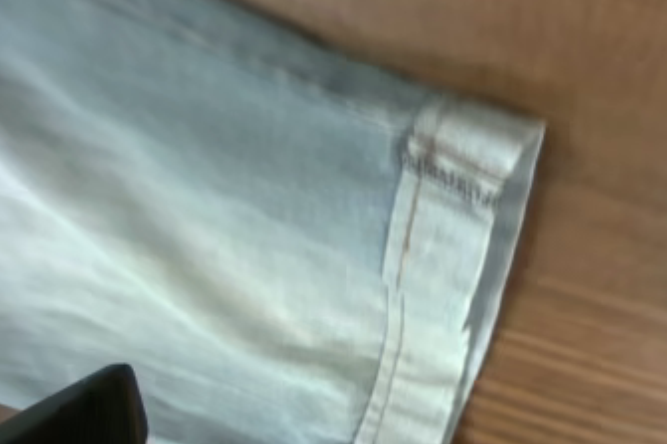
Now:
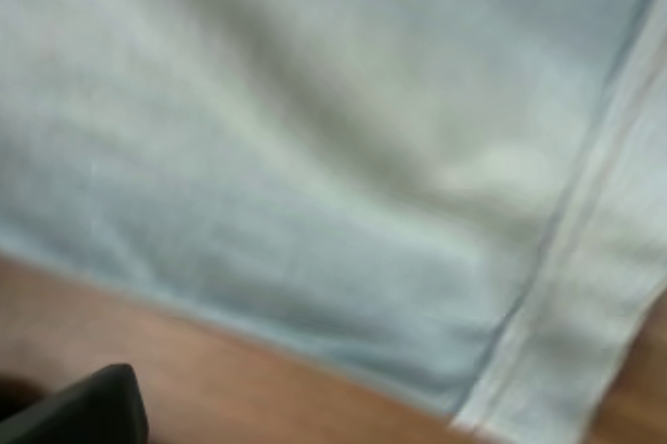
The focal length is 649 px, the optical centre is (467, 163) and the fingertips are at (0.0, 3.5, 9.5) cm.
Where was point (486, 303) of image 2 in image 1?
[339, 424]
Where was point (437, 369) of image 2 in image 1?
out of view
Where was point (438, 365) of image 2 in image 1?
out of view
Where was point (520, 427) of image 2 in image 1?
out of view
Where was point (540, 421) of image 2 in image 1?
out of view
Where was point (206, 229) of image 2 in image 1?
[152, 381]
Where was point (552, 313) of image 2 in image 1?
[384, 428]
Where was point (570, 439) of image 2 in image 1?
out of view
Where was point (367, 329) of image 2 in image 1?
out of view
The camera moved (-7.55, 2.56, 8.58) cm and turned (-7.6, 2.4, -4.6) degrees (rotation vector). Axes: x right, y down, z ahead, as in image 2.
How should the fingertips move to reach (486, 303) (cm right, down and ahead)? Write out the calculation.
In image 1: (339, 424)
Lens distortion: small
Without the rotation = (339, 424) rotated by (7.6, -2.4, 4.6) degrees = (300, 319)
Disparity in x = 300 - 486 = -186 px
Pixels from centre = 300 - 467 = -167 px
Depth = (focal length × move right - pixels from centre × move ahead) / disparity = (649 × (-7.55) - (-167) × 8.58) / (-186) = (-4899.95 - (-1432.86)) / (-186) = -3467.09 / (-186) = 18.6 cm
Right of the camera = (x - centre x) × depth / focal length = (486 - 467) × 18.6 / 649 = 0.5 cm
Down from the camera = (y - centre y) × depth / focal length = (303 - 163) × 18.6 / 649 = 4.0 cm
Offset = (right, down, depth) - fingertips = (0.5, 4.0, 18.6) - (0.0, 3.5, 9.5) = (0.5, 0.5, 9.1) cm
Between the fingers? no
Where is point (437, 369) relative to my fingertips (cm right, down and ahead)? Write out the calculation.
In image 1: out of view, so can't triangulate
Estimated depth ≈ 18.9 cm
Right of the camera = (x - centre x) × depth / focal length = (437 - 467) × 18.9 / 649 = -0.9 cm
Down from the camera = (y - centre y) × depth / focal length = (369 - 163) × 18.9 / 649 = 6.0 cm
Offset = (right, down, depth) - fingertips = (-0.9, 6.0, 18.9) - (0.0, 3.5, 9.5) = (-0.9, 2.5, 9.4) cm
Between the fingers? no
